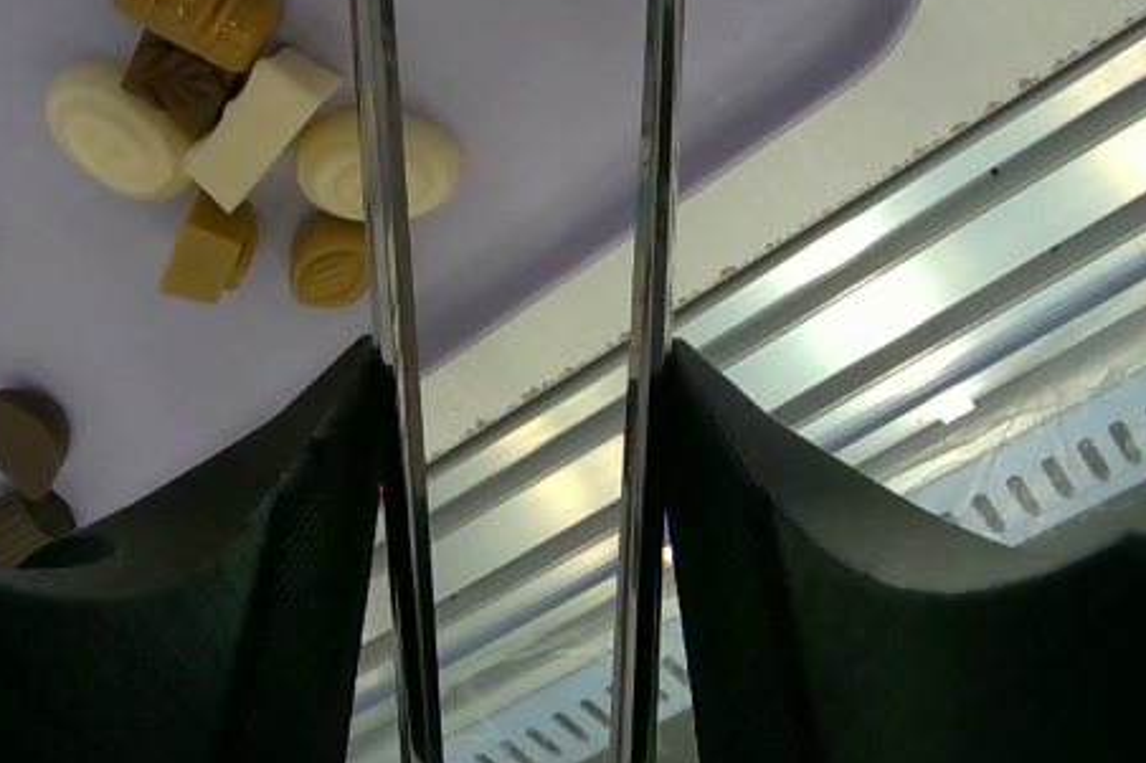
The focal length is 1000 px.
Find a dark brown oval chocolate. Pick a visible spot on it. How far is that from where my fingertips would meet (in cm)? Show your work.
Where the fingertips would meet: at (520, 371), depth: about 14.9 cm
Dark brown oval chocolate: at (29, 434), depth: about 26.1 cm
Forward = object depth - fingertip depth = 26.1 - 14.9 = 11.2 cm
Right of the fingertips: about -13.2 cm
Down from the fingertips: about 3.1 cm
Total distance = sqrt(forward^2 + right^2 + down^2) = sqrt(11.2^2 + (-13.2)^2 + 3.1^2) = 17.6 cm
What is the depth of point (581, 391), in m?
0.275
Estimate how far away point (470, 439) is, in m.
0.283
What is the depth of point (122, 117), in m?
0.219
